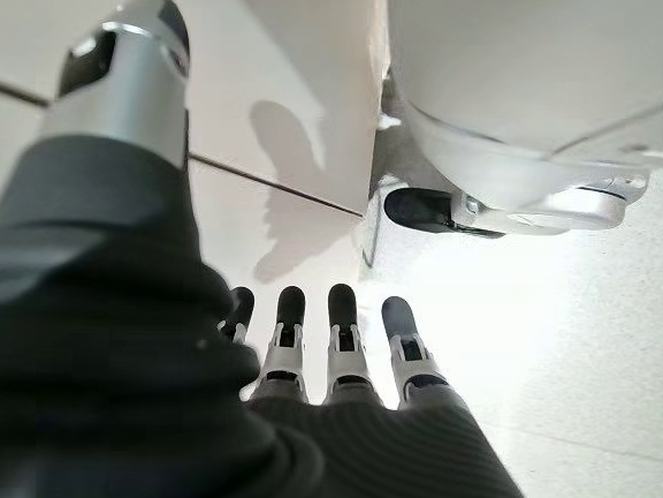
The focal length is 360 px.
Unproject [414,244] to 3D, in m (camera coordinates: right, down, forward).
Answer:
(0.129, -0.007, 0.574)

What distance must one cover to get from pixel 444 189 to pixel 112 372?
552 millimetres

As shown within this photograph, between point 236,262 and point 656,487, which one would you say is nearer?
point 236,262

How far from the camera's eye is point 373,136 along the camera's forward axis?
0.495m

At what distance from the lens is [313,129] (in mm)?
267

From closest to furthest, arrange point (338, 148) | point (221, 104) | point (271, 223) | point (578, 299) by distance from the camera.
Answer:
point (221, 104) < point (271, 223) < point (338, 148) < point (578, 299)

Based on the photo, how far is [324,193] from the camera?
311mm

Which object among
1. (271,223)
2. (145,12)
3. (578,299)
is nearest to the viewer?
(145,12)

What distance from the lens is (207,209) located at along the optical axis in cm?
15.5

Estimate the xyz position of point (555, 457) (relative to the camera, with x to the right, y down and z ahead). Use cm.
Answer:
(31.5, 29.3, 57.1)

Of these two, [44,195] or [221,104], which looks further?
[221,104]

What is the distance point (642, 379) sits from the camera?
0.537m

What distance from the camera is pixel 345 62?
0.327 meters

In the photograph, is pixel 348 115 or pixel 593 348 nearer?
pixel 348 115

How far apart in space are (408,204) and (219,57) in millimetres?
437

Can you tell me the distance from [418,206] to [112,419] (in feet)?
1.747

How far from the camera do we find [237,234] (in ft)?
0.598

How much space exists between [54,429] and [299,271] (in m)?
0.235

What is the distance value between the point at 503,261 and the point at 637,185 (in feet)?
0.930

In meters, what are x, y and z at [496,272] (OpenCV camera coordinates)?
(0.240, 0.033, 0.558)

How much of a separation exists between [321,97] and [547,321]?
1.541 feet

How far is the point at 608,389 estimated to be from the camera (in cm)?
54.6

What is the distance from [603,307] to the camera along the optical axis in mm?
537
